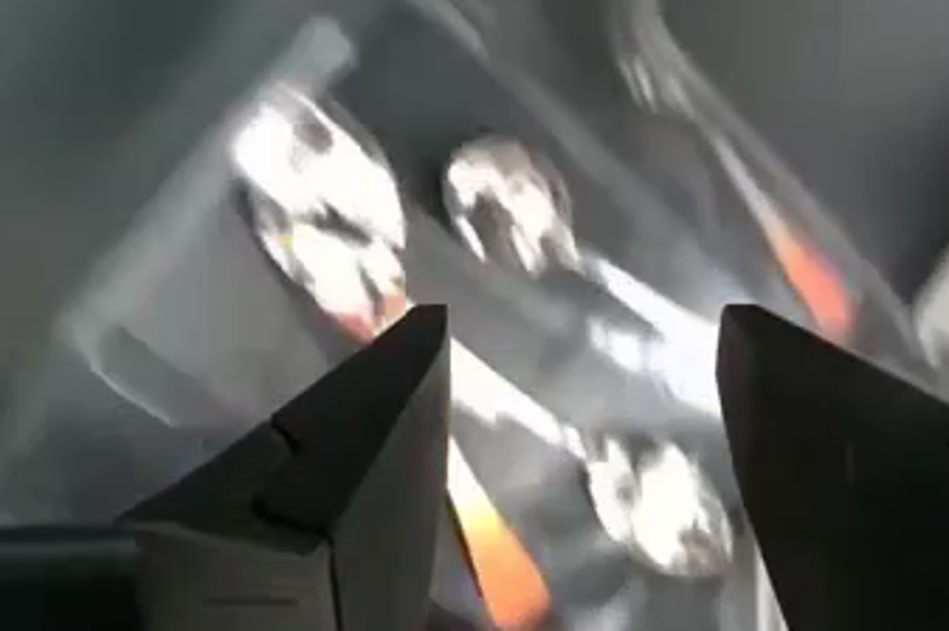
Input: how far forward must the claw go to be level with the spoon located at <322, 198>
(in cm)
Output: 15.5 centimeters
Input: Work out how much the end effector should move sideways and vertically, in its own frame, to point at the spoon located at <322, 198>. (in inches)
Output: 2.5 inches left, 1.5 inches down
